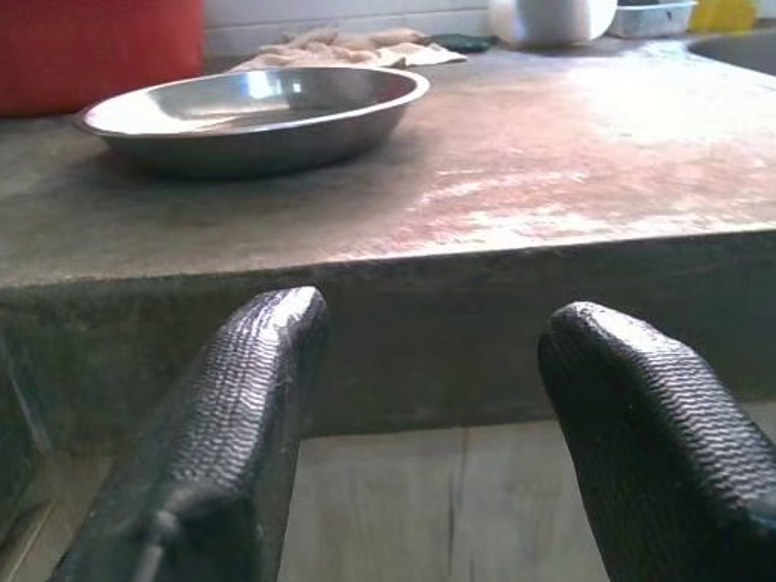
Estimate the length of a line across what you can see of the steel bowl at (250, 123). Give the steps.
Real size ≈ 14.2 cm
Endpoints: (105, 139), (406, 107)
Size in pixels = √((406 - 105)² + (139 - 107)²) = 303 px
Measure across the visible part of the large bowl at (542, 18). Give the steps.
Real size ≈ 12.5 cm
Endpoints: (490, 22), (614, 13)
Size in pixels = √((614 - 490)² + (22 - 13)²) = 124 px
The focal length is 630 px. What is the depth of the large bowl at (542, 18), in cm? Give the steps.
Distance from the camera = focal length × real size / size in pixels = 630 × 12.5 / 124 = 63.5 cm
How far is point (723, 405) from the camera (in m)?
0.068
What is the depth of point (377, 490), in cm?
29.3
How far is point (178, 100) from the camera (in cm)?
39.6
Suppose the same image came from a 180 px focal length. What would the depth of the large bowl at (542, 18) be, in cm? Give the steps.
Distance from the camera = focal length × real size / size in pixels = 180 × 12.5 / 124 = 18.1 cm
